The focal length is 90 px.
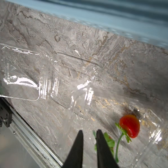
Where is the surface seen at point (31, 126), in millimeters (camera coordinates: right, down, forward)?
(-150, 115, 285)

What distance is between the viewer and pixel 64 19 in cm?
16.1

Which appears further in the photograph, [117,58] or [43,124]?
[43,124]

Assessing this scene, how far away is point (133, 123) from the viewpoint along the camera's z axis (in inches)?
4.50

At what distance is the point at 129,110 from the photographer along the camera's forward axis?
5.19 inches

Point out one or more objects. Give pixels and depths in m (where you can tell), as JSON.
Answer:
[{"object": "strawberry", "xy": [130, 125], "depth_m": 0.114}, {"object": "clear container", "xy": [156, 131]}]

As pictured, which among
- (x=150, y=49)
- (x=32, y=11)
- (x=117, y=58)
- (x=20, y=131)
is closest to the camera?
(x=150, y=49)

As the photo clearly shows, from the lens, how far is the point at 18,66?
0.853 ft

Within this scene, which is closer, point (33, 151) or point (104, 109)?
point (104, 109)

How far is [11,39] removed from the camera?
0.254m

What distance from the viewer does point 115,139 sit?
0.498ft

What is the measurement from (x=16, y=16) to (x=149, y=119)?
1.062 ft

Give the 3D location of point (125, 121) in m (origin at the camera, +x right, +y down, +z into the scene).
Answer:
(0.054, 0.045, 0.118)

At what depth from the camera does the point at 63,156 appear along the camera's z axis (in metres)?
0.230

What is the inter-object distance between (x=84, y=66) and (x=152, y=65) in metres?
0.095

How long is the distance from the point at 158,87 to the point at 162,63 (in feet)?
0.086

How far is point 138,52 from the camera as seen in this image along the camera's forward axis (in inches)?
4.47

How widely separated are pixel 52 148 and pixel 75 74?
0.651 feet
